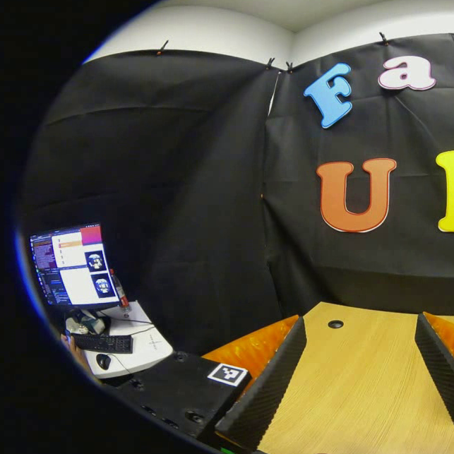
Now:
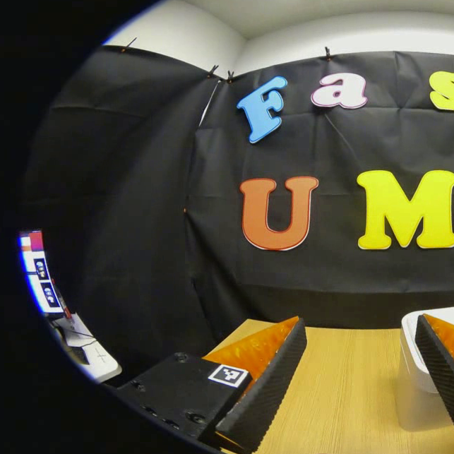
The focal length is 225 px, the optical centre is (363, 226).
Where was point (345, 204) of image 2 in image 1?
[425, 185]
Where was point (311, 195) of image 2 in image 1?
[389, 177]
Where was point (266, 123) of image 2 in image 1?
[336, 108]
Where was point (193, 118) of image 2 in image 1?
[261, 108]
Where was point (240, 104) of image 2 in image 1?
[306, 92]
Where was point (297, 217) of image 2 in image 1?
[376, 199]
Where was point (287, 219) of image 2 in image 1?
[366, 202]
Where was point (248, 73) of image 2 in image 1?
[307, 62]
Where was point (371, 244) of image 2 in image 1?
[452, 227]
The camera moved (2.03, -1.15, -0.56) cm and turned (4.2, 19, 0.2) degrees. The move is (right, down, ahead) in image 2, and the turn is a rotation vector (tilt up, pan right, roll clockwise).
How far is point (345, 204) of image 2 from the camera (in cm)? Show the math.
Match in image 1: (425, 185)
Lens distortion: too large to triangulate
Estimated depth ~ 74.0 cm
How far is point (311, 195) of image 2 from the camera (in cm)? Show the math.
Match in image 1: (389, 177)
Lens distortion: too large to triangulate
Estimated depth ~ 73.5 cm
